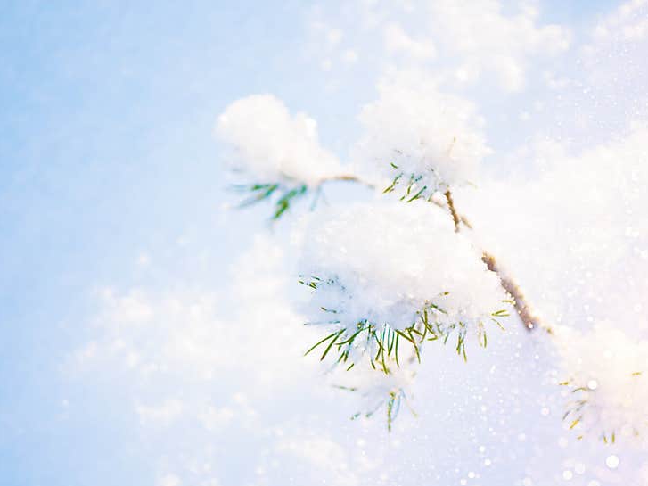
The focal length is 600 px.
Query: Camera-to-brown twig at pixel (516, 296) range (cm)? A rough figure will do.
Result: approx. 40 centimeters
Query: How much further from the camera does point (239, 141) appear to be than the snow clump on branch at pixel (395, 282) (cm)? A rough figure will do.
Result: approx. 8 centimeters
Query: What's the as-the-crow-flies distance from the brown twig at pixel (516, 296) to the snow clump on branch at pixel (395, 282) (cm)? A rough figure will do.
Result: approx. 15 centimeters
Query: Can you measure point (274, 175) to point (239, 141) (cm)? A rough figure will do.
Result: approx. 3 centimeters
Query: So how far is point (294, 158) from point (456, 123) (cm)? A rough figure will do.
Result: approx. 10 centimeters
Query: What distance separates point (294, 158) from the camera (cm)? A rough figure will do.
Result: approx. 38 centimeters
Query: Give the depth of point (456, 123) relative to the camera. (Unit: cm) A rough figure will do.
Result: approx. 35 centimeters
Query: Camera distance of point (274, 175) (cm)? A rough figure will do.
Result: approx. 39 centimeters
